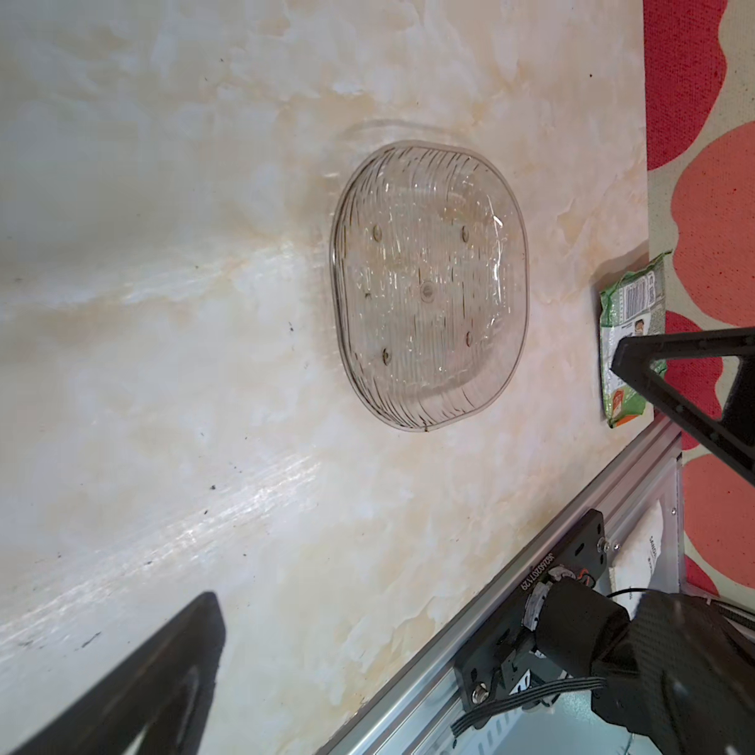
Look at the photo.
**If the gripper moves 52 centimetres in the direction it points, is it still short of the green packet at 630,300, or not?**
Nope.

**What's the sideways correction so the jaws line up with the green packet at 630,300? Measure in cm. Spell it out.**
Nineteen centimetres to the right.

